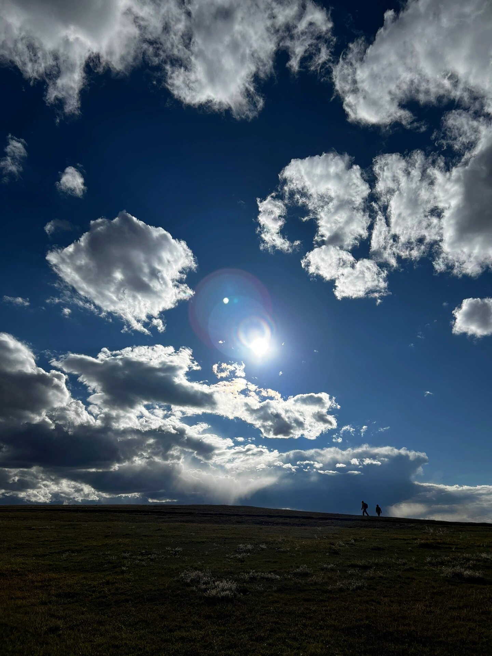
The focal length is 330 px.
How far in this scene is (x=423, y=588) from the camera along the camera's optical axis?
22.3 metres

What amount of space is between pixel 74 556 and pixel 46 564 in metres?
3.79

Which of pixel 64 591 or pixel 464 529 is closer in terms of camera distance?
pixel 64 591

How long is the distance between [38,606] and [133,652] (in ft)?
28.0

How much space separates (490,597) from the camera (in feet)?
65.4

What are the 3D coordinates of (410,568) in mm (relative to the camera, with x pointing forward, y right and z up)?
(27891, 13699, -19987)

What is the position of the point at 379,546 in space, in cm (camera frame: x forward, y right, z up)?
(3806, 1512, -2483)

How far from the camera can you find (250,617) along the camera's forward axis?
17906 mm

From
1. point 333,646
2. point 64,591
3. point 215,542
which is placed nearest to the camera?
point 333,646

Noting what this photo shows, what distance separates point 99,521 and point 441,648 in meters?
73.7

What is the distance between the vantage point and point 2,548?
36594 mm

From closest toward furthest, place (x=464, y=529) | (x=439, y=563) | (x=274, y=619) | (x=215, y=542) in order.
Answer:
(x=274, y=619) → (x=439, y=563) → (x=215, y=542) → (x=464, y=529)

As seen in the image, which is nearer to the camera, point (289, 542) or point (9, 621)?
point (9, 621)

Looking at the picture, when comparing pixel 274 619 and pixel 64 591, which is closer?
pixel 274 619

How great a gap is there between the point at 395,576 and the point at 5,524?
67.2m

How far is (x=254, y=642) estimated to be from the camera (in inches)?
602

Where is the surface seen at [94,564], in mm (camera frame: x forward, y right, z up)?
(29531, -13330, -20831)

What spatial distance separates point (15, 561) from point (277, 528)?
45702 millimetres

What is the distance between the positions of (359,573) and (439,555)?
13.0 metres

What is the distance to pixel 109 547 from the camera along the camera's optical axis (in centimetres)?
3728

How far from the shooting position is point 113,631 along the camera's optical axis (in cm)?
1644

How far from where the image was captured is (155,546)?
38.4 m

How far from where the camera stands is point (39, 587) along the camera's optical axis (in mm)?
22781
